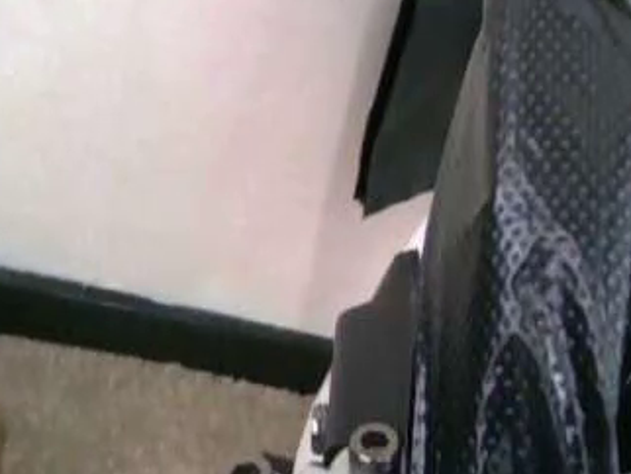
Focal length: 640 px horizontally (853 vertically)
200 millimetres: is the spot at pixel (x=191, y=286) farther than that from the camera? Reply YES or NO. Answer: YES
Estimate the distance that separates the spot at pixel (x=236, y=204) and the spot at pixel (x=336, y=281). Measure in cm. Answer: 9.2
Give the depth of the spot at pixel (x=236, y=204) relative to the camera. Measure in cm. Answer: 44.2
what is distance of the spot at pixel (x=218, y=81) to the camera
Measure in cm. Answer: 38.8
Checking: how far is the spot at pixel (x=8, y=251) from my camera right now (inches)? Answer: 18.0
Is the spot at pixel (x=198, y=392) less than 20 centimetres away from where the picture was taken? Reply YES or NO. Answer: NO
